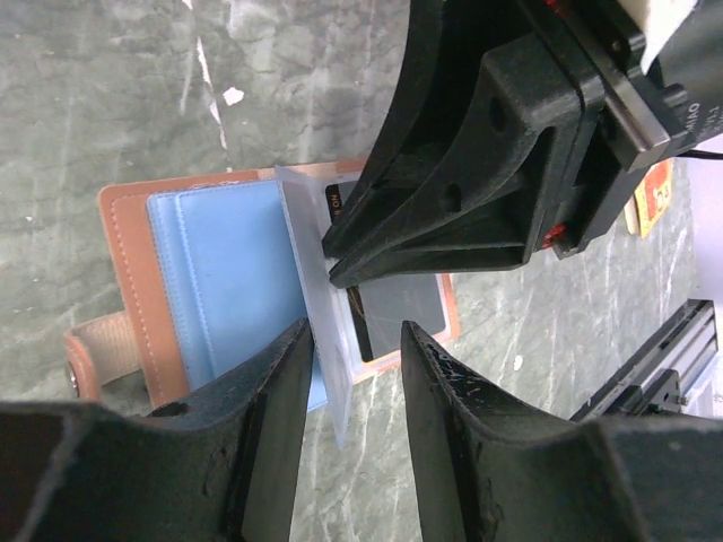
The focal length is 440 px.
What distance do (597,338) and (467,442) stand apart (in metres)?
0.377

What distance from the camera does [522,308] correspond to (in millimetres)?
308

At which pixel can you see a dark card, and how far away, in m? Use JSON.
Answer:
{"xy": [394, 305], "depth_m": 0.218}

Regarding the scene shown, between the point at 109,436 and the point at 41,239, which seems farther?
the point at 41,239

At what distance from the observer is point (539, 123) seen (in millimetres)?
88

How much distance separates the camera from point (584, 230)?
0.478 feet

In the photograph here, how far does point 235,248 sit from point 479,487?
13.0 centimetres

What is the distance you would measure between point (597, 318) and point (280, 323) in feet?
1.032

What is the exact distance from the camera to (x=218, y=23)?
6.78 inches

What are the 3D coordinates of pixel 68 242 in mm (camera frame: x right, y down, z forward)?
(-94, -10, 141)

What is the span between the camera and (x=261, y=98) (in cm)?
18.4

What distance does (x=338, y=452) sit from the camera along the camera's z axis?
0.686ft

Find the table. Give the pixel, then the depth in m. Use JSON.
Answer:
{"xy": [113, 90], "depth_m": 0.150}

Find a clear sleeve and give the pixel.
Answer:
[322, 328]

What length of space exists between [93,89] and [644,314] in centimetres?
50.3

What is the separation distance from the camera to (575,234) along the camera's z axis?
15.2 cm

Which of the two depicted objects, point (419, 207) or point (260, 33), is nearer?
point (419, 207)

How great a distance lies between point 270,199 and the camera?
0.172 metres

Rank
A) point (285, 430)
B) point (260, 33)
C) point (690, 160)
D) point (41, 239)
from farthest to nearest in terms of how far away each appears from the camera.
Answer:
1. point (690, 160)
2. point (260, 33)
3. point (41, 239)
4. point (285, 430)

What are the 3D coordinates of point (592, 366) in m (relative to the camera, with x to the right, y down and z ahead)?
(0.199, 0.079, 0.377)
